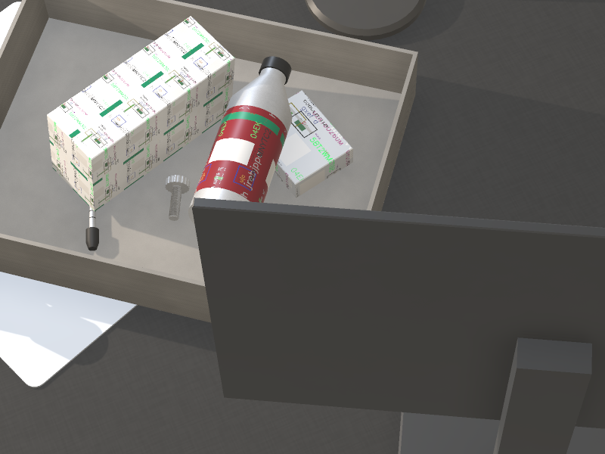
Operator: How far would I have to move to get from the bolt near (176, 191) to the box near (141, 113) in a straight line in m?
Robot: Roughly 0.10 meters in a straight line.
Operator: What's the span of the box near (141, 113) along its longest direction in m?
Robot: It measures roughly 0.20 meters.
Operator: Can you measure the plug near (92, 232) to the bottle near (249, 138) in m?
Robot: About 0.18 meters.
